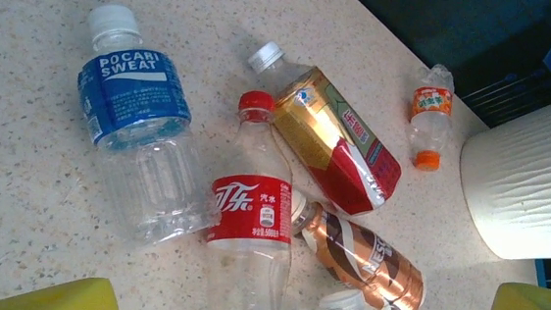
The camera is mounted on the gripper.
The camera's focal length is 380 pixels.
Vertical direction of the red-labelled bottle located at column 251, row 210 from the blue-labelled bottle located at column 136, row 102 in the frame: down
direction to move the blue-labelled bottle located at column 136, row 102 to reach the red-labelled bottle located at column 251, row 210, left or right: right
